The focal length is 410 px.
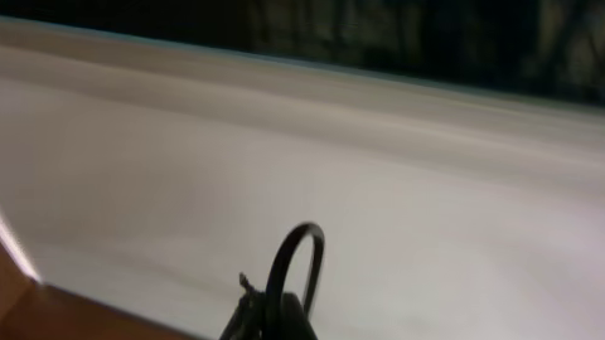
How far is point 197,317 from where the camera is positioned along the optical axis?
513mm

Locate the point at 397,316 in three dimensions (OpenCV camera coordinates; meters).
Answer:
(0.089, 0.139, 0.391)

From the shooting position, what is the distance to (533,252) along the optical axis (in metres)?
0.30

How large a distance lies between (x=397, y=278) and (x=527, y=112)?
0.18 meters

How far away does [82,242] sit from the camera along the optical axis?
48.2 cm

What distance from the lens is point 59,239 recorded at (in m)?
0.49

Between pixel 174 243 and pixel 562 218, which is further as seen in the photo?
pixel 174 243

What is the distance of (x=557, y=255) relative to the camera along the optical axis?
0.30 m

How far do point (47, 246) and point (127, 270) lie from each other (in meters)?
0.12

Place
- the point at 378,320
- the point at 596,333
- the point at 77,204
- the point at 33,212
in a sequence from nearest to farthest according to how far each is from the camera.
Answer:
the point at 596,333
the point at 378,320
the point at 77,204
the point at 33,212

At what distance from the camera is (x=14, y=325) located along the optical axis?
0.53 metres

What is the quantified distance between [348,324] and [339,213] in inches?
6.06

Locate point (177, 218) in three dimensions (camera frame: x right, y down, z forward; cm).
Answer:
(-12.4, 4.8, 39.7)

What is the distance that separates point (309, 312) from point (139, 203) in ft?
0.68

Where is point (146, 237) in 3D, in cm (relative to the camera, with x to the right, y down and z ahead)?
(-16.9, 7.3, 43.4)

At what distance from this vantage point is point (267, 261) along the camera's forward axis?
1.307 feet

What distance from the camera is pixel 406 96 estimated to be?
0.26 meters

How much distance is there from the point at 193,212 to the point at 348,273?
0.15 m

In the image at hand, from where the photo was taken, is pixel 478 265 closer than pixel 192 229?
Yes

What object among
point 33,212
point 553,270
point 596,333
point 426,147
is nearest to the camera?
point 426,147

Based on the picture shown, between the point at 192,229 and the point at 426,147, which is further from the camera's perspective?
the point at 192,229

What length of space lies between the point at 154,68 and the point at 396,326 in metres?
0.32

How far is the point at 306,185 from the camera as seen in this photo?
1.064ft
